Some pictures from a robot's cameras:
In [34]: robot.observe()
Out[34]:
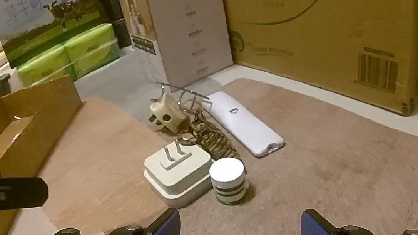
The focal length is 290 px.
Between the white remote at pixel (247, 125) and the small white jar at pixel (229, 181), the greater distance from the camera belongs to the white remote.
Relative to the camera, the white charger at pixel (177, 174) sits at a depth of 266 mm.
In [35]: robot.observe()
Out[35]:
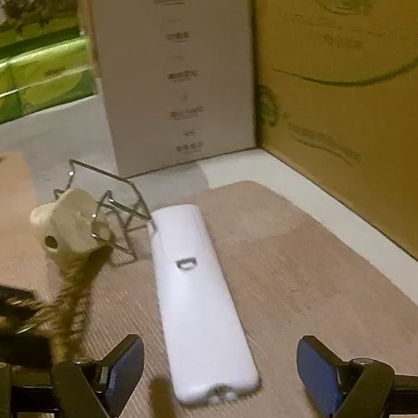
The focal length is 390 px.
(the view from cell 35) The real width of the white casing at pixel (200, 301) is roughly 39 mm.
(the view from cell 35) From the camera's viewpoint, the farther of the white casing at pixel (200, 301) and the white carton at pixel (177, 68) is the white carton.
